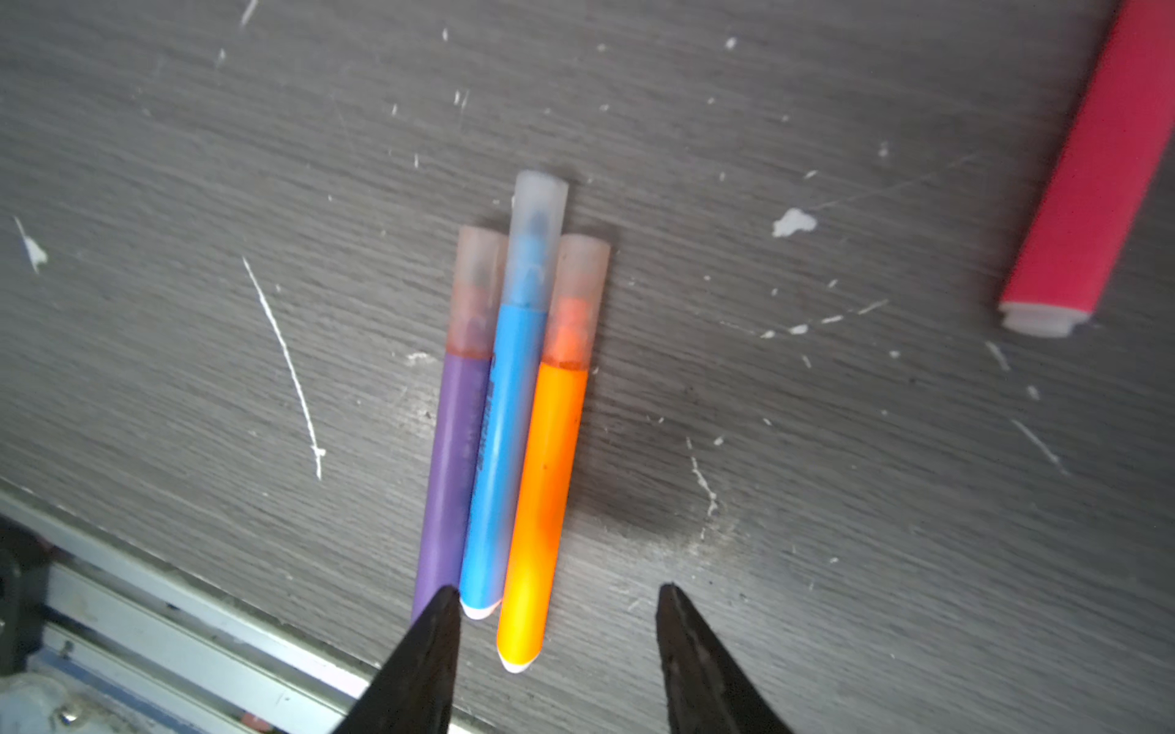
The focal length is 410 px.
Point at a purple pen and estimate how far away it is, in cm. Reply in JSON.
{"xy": [479, 243], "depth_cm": 11.8}
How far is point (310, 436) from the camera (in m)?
0.15
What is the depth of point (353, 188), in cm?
13.6
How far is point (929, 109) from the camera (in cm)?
10.6
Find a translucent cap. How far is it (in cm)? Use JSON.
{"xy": [581, 273], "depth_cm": 11.5}
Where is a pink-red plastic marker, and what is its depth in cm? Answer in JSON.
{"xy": [1046, 279], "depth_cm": 9.8}
